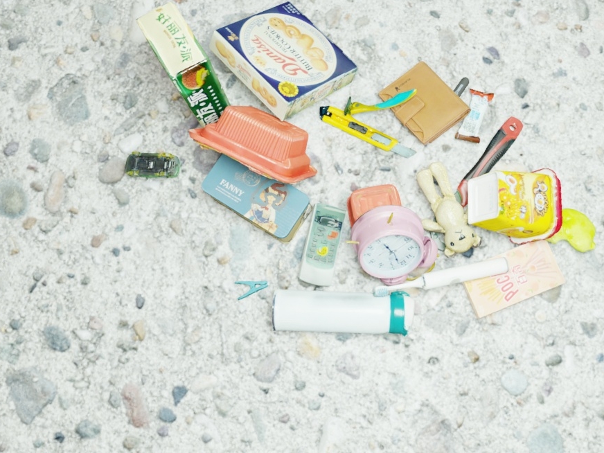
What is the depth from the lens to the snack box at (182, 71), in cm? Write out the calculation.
Edge pixels: (153, 9), (219, 117)
Real size across the line of sight ~ 20.1 cm
Size in pixels = sqrt((219 - 153)**2 + (117 - 9)**2) = 127 px
Focal length ~ 640 px
Distance from the camera = focal length * real size / size in pixels = 640 * 20.1 / 127 = 101.3 cm
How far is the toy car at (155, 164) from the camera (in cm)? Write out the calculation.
Edge pixels: (125, 163), (180, 166)
Real size across the line of sight ~ 9.4 cm
Size in pixels = sqrt((180 - 125)**2 + (166 - 163)**2) = 55 px
Distance from the camera = focal length * real size / size in pixels = 640 * 9.4 / 55 = 109.4 cm
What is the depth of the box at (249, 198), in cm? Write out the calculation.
Edge pixels: (211, 168), (302, 222)
Real size across the line of sight ~ 17.6 cm
Size in pixels = sqrt((302 - 211)**2 + (222 - 168)**2) = 106 px
Distance from the camera = focal length * real size / size in pixels = 640 * 17.6 / 106 = 106.3 cm
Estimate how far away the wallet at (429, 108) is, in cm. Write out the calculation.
Edge pixels: (399, 77), (450, 128)
Real size across the line of sight ~ 12.6 cm
Size in pixels = sqrt((450 - 399)**2 + (128 - 77)**2) = 72 px
Distance from the camera = focal length * real size / size in pixels = 640 * 12.6 / 72 = 112.0 cm
